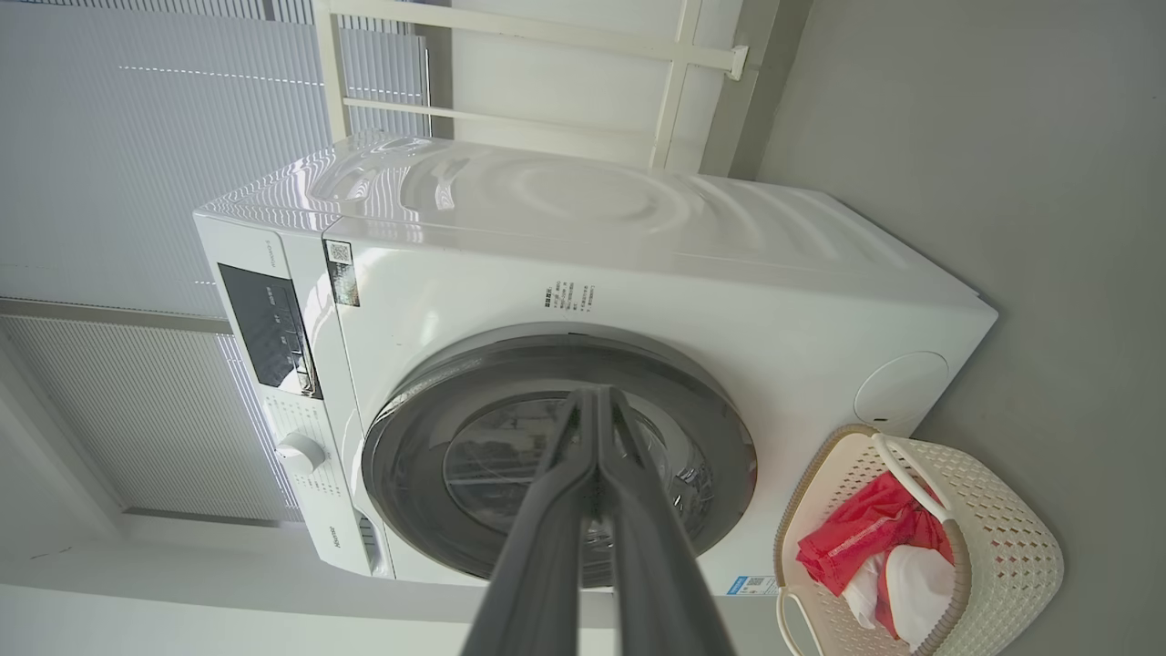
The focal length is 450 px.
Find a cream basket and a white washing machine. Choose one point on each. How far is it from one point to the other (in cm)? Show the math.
Cream basket: at (1009, 563), depth ≈ 35.9 cm
White washing machine: at (459, 279), depth ≈ 42.7 cm
Difference in the image plane ≈ 53.9 cm
Depth difference = 42.7 - 35.9 = 6.8 cm
Straight-line distance = sqrt(difference in the image plane^2 + depth difference^2) = sqrt(53.9^2 + 6.8^2) = 54.3 cm
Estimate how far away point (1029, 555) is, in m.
0.366
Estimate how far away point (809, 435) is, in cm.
50.8
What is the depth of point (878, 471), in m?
0.524
